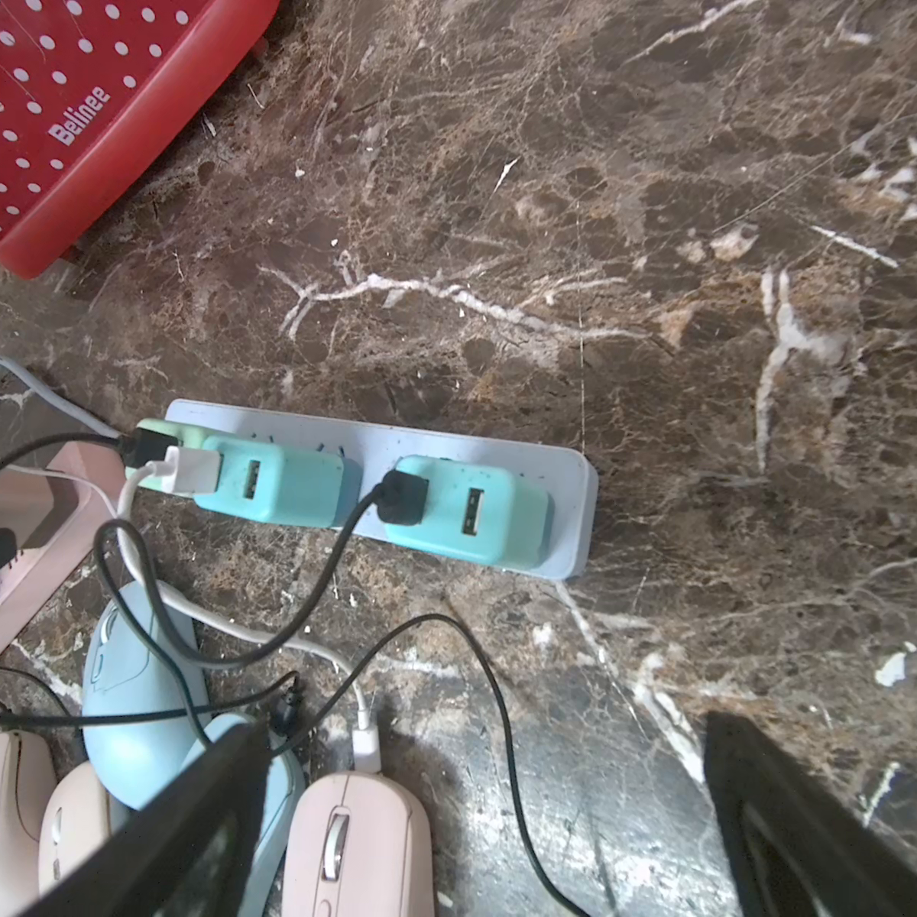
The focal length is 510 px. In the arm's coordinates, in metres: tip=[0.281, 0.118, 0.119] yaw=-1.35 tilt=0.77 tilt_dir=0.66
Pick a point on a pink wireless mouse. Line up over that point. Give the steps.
Pink wireless mouse: pixel (356, 870)
Spot straight below the gripper: (602, 662)
Gap right in the picture: about -0.087 m
Gap up in the picture: about -0.069 m
Picture right, in the arm's axes = (cos(yaw), sin(yaw)) = (cos(-1.35), sin(-1.35)) = (0.219, -0.976)
Picture up, in the arm's axes = (-sin(yaw), cos(yaw)) = (0.976, 0.219)
Move = gap right * picture right + gap up * picture up = -0.087 * (0.219, -0.976) + (-0.069) * (0.976, 0.219) = (-0.086, 0.070) m
Goal = tip + move = (0.281, 0.118) + (-0.086, 0.070) = (0.195, 0.188) m
Length of the move = sqrt((-0.086)^2 + 0.070^2) = 0.111 m
Lined up already (within 0.02 m)? 0.111 >= 0.02, so no
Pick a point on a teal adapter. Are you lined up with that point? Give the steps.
Teal adapter: pixel (484, 523)
Spot straight below the gripper: (602, 662)
Gap right in the picture: about -0.017 m
Gap up in the picture: about 0.043 m
Picture right, in the arm's axes = (cos(yaw), sin(yaw)) = (cos(-1.35), sin(-1.35)) = (0.219, -0.976)
Picture up, in the arm's axes = (-sin(yaw), cos(yaw)) = (0.976, 0.219)
Move = gap right * picture right + gap up * picture up = -0.017 * (0.219, -0.976) + 0.043 * (0.976, 0.219) = (0.038, 0.026) m
Goal = tip + move = (0.281, 0.118) + (0.038, 0.026) = (0.319, 0.144) m
Length of the move = sqrt(0.038^2 + 0.026^2) = 0.046 m
Lined up (within 0.02 m)? 0.046 >= 0.02, so no
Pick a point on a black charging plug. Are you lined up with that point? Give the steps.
Black charging plug: pixel (402, 488)
Spot straight below the gripper: (602, 662)
Gap right in the picture: about -0.035 m
Gap up in the picture: about 0.051 m
Picture right, in the arm's axes = (cos(yaw), sin(yaw)) = (cos(-1.35), sin(-1.35)) = (0.219, -0.976)
Picture up, in the arm's axes = (-sin(yaw), cos(yaw)) = (0.976, 0.219)
Move = gap right * picture right + gap up * picture up = -0.035 * (0.219, -0.976) + 0.051 * (0.976, 0.219) = (0.042, 0.045) m
Goal = tip + move = (0.281, 0.118) + (0.042, 0.045) = (0.323, 0.163) m
Length of the move = sqrt(0.042^2 + 0.045^2) = 0.062 m
Lined up (within 0.02 m)? 0.062 >= 0.02, so no
